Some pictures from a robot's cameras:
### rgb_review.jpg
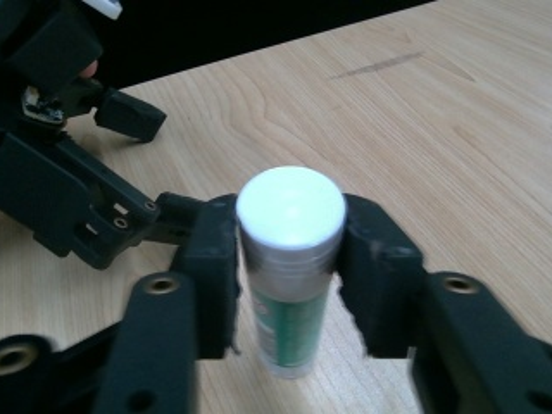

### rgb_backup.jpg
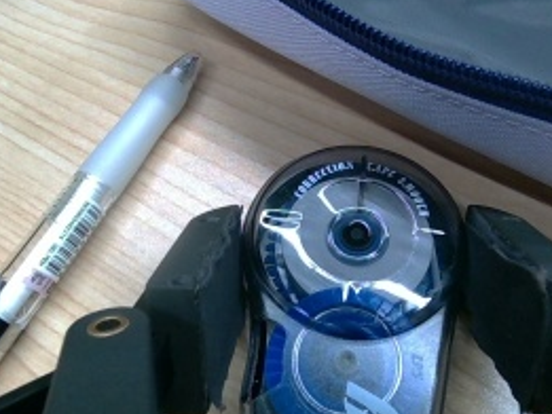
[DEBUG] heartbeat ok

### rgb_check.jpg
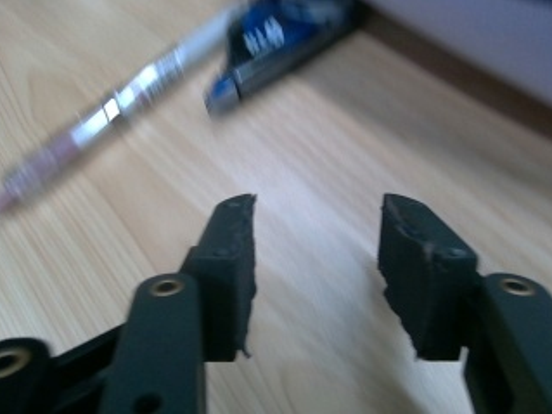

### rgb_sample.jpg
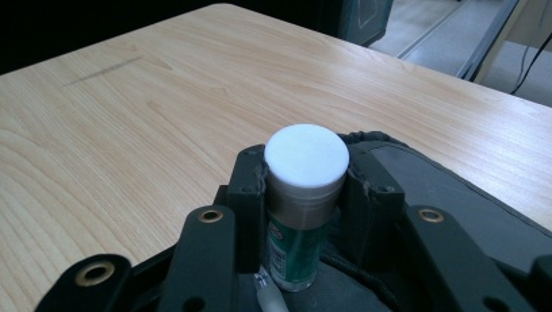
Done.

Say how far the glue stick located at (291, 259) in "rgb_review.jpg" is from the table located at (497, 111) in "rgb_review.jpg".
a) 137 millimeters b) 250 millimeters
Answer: b
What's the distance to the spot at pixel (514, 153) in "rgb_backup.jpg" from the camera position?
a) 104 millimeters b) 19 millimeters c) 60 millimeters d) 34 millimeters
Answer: a
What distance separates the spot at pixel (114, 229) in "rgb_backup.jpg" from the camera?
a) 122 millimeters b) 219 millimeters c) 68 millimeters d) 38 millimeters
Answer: a
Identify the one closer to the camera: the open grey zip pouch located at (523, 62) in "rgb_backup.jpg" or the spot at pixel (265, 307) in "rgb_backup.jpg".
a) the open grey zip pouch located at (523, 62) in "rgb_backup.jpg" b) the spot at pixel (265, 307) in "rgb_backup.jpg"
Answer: b
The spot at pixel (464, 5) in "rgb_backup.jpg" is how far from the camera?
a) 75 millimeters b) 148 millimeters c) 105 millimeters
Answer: b
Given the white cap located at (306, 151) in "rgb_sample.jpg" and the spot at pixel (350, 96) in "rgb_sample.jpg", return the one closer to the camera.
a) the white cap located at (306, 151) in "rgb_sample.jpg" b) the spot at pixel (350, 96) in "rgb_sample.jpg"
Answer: a
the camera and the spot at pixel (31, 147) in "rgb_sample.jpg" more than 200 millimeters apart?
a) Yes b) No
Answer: a
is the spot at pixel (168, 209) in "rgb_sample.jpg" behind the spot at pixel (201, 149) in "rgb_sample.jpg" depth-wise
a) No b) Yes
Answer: a
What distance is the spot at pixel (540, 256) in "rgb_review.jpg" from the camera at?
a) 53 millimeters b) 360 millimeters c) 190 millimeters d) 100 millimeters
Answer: c
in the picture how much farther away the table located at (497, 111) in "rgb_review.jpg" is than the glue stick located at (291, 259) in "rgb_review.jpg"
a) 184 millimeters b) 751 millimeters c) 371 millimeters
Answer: a
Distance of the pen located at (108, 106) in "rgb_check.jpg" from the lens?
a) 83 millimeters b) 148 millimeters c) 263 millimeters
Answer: b
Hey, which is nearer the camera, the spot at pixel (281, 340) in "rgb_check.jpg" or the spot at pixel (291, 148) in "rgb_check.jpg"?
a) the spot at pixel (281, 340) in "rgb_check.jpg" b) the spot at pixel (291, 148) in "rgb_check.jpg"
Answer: a
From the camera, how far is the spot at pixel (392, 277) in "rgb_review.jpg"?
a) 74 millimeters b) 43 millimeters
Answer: a
